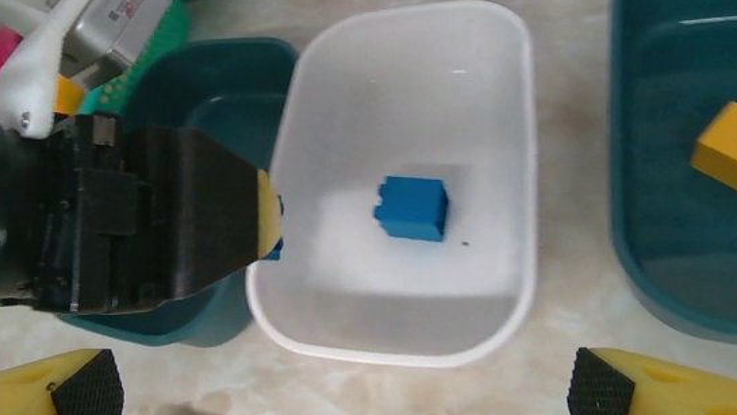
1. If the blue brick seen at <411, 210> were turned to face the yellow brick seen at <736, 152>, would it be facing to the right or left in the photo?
right
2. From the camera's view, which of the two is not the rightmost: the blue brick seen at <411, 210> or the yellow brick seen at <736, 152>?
the blue brick
